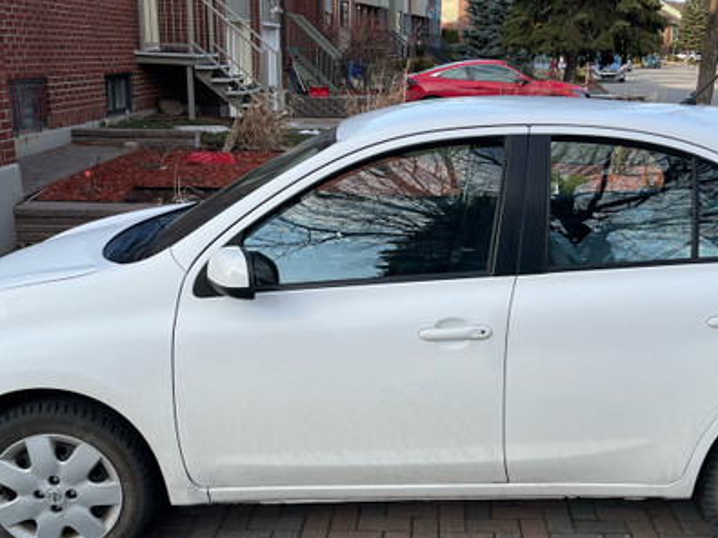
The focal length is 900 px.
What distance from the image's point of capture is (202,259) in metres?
3.22

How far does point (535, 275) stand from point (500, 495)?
85 cm

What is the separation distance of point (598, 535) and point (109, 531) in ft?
6.32

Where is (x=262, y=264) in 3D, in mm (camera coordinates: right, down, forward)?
(-334, -14, 3191)

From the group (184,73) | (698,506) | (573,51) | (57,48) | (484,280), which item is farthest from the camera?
(573,51)

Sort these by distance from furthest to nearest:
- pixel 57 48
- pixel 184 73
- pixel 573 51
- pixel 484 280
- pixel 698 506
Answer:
1. pixel 573 51
2. pixel 184 73
3. pixel 57 48
4. pixel 698 506
5. pixel 484 280

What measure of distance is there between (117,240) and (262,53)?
699 inches

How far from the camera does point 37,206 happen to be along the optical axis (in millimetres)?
8666

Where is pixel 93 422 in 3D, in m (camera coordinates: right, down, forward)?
(-0.94, 0.55, 3.26)

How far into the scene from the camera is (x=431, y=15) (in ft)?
195

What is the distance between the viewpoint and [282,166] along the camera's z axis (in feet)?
11.6

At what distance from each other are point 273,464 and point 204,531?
66 cm

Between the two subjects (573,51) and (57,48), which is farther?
(573,51)

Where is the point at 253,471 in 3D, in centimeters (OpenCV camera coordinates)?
(-38, 74, 330)

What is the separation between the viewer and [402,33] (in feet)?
158

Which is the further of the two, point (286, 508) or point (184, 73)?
point (184, 73)

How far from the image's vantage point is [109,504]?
3.34m

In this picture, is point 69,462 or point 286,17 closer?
point 69,462

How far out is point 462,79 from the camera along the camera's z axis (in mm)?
20582

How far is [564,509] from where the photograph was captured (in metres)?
3.82

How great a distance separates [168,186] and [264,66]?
466 inches

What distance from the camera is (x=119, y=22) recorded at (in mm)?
16048

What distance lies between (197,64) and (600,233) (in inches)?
572
